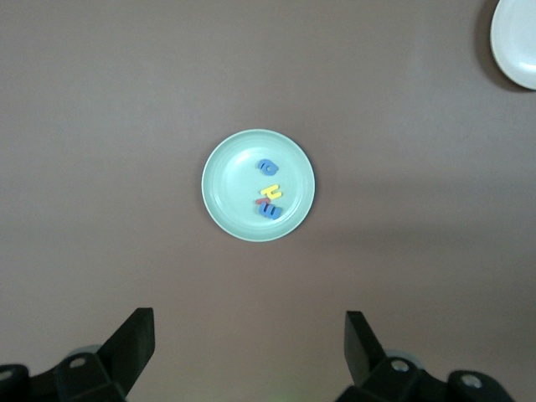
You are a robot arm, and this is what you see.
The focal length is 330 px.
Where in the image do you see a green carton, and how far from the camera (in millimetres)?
I can't find the green carton in this picture.
